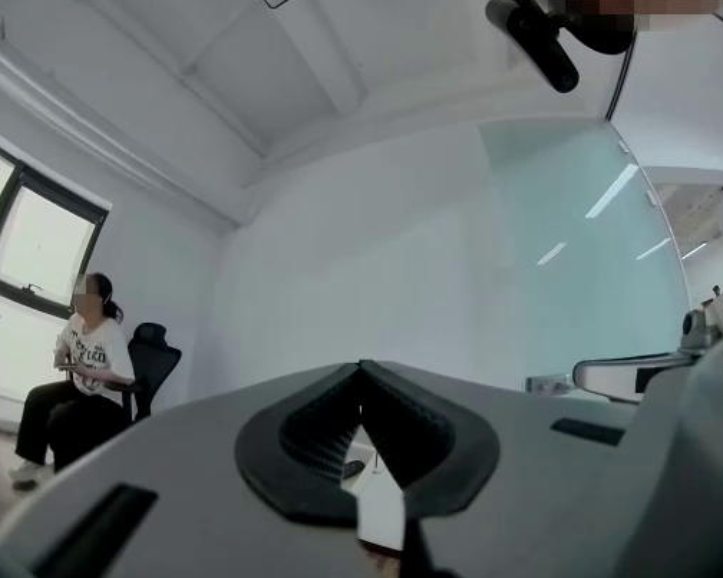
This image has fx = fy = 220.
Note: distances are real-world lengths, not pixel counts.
[request] how far the point at (449, 142) from the point at (379, 109)
[reply] 99 cm
[request] how far the point at (459, 191) from the point at (198, 198)
[reply] 179 cm
[request] how far the point at (465, 116) from the point at (390, 211)
[reply] 106 cm
[request] By what amount is the point at (403, 147) deeper than the point at (459, 191)?
[reply] 21 cm
[request] How far is the point at (198, 198) from where the picture was taken?
[reply] 131 cm
